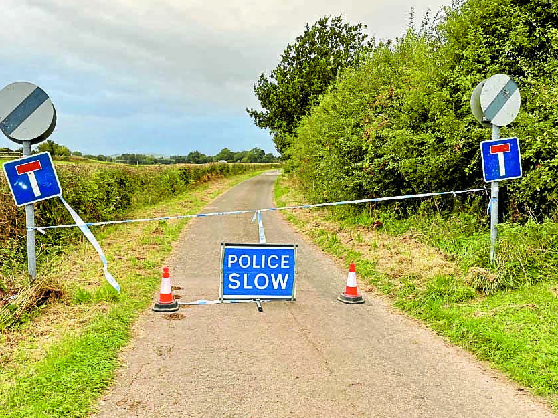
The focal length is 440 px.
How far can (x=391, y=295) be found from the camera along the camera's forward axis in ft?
21.2

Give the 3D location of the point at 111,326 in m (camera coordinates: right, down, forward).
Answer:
(-1.86, 1.30, 4.85)

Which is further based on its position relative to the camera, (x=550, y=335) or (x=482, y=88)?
(x=482, y=88)

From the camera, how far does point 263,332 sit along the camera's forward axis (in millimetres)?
4999

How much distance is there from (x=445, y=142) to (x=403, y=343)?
474cm

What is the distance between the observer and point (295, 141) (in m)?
24.4

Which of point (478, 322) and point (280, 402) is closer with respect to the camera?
point (280, 402)

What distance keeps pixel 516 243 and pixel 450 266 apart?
976 millimetres

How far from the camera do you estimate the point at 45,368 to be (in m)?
3.84

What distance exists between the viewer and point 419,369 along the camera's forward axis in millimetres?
4160

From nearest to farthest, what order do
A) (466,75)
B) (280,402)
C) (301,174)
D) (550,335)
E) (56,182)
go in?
(280,402) < (550,335) < (56,182) < (466,75) < (301,174)

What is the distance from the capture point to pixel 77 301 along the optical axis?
568 cm

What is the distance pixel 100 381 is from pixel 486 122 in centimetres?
568

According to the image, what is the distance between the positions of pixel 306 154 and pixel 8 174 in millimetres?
14878

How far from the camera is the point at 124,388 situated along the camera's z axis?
3614mm

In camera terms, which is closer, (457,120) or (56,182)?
(56,182)

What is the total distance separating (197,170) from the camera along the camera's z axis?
32.6m

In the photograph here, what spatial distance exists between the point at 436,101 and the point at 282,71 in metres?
28.4

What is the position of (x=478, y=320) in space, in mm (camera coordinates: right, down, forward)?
(2241, 1254, 5071)

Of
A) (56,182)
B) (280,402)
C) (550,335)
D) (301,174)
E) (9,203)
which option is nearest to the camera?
(280,402)

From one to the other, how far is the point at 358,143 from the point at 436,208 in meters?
2.76

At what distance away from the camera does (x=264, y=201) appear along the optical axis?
21.9 meters

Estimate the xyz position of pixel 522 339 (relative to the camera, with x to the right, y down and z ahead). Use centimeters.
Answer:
(241, 130, 450)
